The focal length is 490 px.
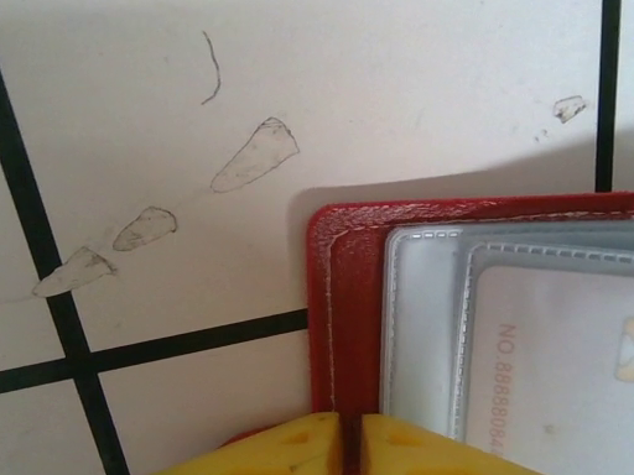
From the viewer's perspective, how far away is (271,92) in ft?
0.26

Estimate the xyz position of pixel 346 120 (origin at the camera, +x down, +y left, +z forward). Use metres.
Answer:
(-0.019, -0.005, 0.081)

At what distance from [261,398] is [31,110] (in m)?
0.06

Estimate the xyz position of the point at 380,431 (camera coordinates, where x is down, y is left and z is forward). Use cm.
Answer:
(3.2, -1.1, 8.0)

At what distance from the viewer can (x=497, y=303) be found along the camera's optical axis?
80 millimetres

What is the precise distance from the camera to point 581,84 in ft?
0.28

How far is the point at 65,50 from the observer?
0.234 feet

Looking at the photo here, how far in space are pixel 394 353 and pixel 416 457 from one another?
20 millimetres

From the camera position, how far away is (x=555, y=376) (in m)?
0.08

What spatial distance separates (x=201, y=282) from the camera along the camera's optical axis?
8.3cm

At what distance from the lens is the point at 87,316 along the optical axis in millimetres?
81

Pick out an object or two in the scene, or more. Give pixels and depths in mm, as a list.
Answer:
- pale credit card (604, 379): 79 mm

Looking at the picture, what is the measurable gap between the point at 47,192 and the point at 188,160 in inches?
0.84

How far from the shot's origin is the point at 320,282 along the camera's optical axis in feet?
0.28

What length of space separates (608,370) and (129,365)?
0.08 metres
